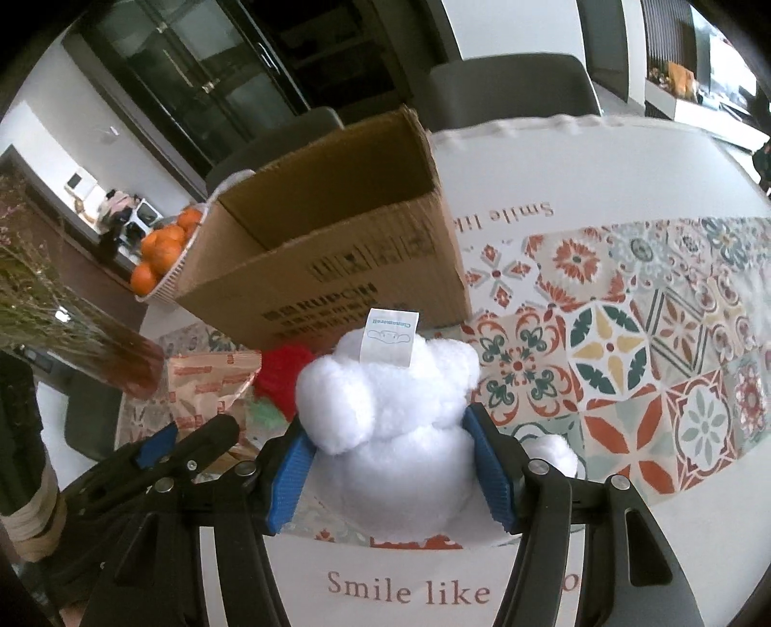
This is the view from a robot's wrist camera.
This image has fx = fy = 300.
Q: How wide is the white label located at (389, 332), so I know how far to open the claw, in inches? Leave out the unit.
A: 0.7
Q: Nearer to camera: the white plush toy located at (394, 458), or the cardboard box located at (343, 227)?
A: white plush toy
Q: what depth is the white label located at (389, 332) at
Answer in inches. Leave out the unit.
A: 4.1
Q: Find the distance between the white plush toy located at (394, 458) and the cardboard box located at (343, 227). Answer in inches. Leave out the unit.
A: 4.9
